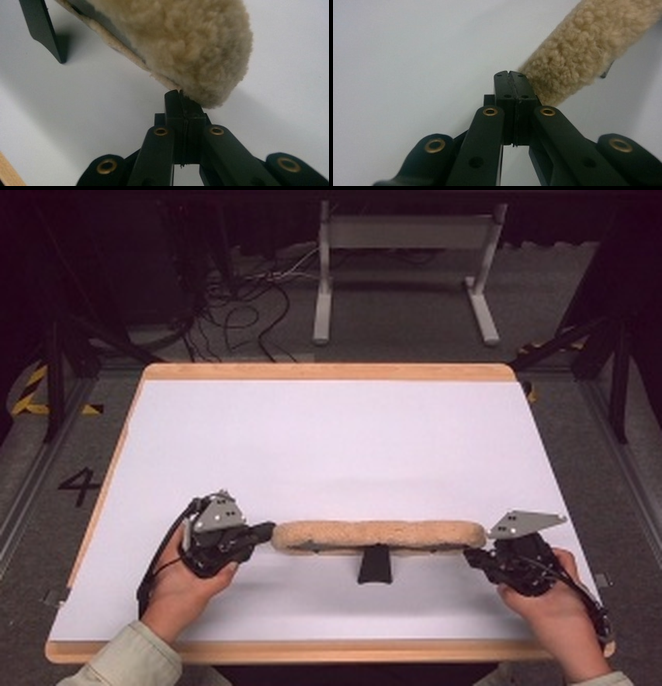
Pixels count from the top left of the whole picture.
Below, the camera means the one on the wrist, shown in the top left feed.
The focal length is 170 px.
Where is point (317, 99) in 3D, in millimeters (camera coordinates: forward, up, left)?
(148, -6, -136)

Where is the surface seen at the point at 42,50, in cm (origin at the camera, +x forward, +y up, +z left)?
(16.2, 4.2, 11.8)

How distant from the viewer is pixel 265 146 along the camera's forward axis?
133 millimetres

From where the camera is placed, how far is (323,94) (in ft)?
0.492

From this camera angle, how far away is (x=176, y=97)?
0.314ft

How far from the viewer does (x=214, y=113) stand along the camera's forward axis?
14.1 cm

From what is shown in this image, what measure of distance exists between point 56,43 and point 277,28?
0.704 ft

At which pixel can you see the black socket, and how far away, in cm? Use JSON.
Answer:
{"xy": [41, 26], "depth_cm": 12.2}

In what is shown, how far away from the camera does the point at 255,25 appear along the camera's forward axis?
177 mm

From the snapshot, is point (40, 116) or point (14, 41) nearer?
point (40, 116)

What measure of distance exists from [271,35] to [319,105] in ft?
0.262

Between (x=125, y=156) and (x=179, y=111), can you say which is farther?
(x=125, y=156)

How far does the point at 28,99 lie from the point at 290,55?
9.67 inches

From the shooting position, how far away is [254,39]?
0.561 ft

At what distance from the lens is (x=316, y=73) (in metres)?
0.158

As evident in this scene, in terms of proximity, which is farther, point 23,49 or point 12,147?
point 23,49

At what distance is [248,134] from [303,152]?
0.144 ft

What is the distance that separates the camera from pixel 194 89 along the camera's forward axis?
0.085 m

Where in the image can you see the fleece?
(182,38)
